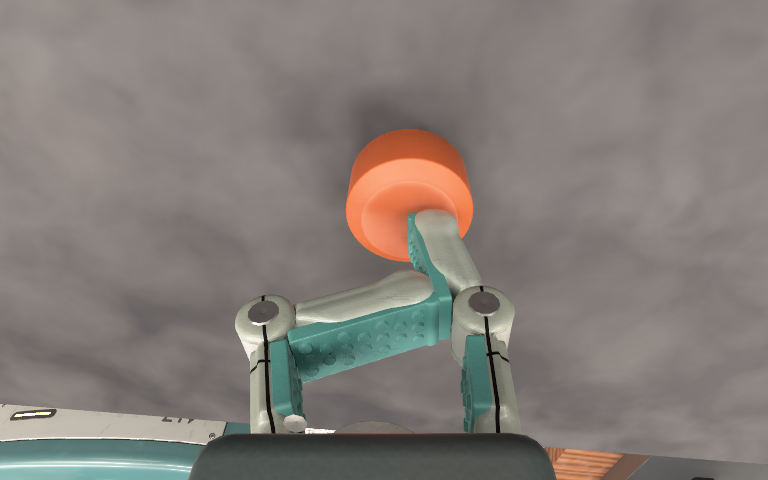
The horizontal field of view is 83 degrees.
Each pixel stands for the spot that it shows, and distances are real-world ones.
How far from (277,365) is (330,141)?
75 mm

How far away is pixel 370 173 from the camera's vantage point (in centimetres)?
12.2

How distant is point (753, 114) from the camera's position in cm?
12.7

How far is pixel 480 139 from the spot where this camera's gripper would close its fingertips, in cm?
4.6

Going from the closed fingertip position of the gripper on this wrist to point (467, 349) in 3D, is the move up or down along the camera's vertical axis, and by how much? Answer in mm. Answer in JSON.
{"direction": "down", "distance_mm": 17}

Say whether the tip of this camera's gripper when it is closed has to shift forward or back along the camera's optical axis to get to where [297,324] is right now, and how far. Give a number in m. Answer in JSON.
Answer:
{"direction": "back", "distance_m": 0.024}

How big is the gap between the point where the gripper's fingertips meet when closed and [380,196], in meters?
0.02

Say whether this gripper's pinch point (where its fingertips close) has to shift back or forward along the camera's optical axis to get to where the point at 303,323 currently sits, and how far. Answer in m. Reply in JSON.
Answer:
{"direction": "back", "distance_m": 0.025}

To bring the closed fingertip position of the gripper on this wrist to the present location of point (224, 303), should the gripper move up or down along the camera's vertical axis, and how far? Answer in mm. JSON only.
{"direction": "down", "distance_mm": 23}

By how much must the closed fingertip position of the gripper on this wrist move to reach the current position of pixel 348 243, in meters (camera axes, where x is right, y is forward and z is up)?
(-0.016, 0.042, 0.003)

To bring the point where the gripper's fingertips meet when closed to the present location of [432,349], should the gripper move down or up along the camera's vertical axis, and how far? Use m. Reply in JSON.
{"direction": "down", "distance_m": 0.046}

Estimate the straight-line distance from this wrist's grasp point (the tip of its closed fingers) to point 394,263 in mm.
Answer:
48

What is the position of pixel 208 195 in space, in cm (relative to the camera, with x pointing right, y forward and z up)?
(-6.0, 15.0, 1.5)

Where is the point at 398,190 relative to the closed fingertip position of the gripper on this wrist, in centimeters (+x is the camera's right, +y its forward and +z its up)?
(0.1, 0.1, 1.8)

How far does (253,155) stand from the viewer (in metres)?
0.14

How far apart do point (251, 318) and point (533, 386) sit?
17.1 cm

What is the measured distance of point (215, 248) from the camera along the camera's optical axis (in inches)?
6.53

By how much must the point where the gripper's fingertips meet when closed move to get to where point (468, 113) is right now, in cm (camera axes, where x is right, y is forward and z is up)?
(2.2, 0.9, 4.1)

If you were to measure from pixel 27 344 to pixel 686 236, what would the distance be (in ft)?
0.94

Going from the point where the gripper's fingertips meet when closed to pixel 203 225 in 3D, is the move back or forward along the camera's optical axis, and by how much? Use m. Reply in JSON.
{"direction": "forward", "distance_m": 0.039}
